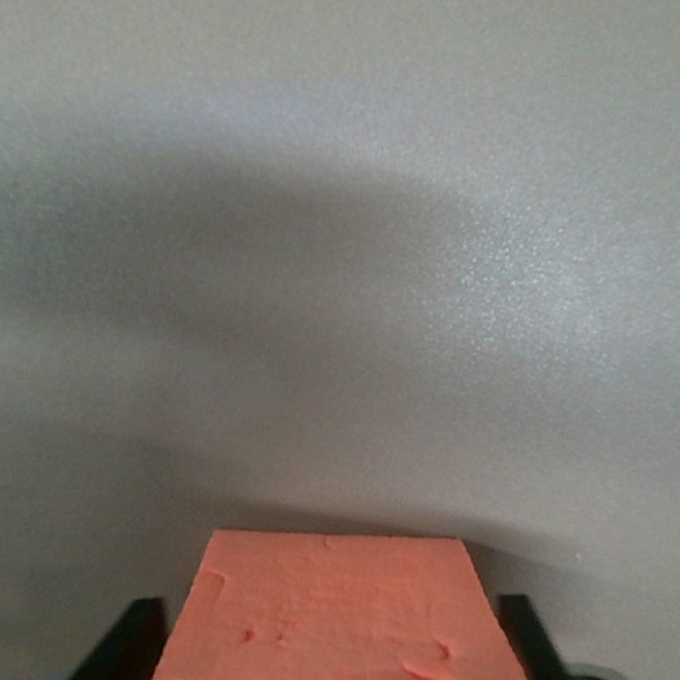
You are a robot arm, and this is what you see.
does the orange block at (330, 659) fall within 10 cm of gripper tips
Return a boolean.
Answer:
true
